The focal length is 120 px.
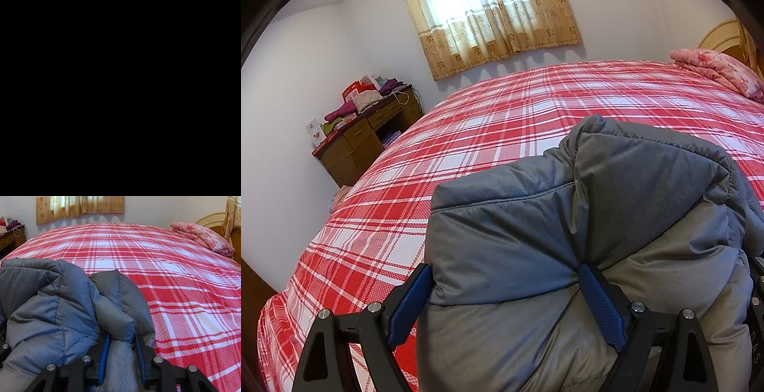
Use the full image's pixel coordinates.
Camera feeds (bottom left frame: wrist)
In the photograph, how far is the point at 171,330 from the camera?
125 mm

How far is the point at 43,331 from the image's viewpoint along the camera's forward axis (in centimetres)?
8.1

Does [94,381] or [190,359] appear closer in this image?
[94,381]

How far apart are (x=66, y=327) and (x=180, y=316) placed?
139 mm

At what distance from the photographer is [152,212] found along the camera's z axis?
4.956ft

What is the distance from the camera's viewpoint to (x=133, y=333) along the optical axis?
0.103 m

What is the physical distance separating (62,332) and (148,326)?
81 millimetres

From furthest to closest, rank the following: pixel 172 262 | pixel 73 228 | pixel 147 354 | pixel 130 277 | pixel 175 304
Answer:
pixel 73 228, pixel 172 262, pixel 130 277, pixel 175 304, pixel 147 354

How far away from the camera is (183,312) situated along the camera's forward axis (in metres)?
0.148

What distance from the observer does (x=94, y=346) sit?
0.085 meters

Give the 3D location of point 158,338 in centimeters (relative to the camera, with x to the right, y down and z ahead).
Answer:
(4.3, 4.9, 11.7)

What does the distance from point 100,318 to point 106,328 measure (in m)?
0.011

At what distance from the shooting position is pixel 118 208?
1.429 meters

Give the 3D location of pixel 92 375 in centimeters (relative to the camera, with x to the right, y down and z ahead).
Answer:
(-1.8, 5.0, 5.8)

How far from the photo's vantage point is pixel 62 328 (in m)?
0.090

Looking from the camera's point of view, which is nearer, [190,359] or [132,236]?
[190,359]

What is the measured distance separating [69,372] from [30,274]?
10.1cm
